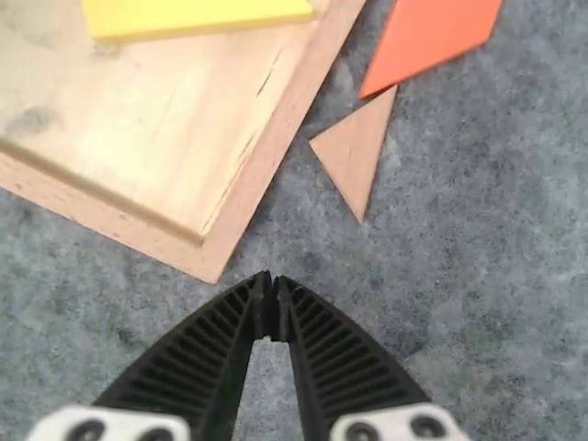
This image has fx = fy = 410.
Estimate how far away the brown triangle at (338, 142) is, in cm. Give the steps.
Real size ≈ 2.4 cm
Edge pixels: (315, 137), (380, 153)
Size in pixels = sqrt((380 - 315)^2 + (153 - 137)^2) = 67 px
Distance = focal length * real size / size in pixels = 410 * 2.4 / 67 = 14.7 cm
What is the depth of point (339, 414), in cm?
8.0
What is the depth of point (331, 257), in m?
0.154
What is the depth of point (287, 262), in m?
0.151
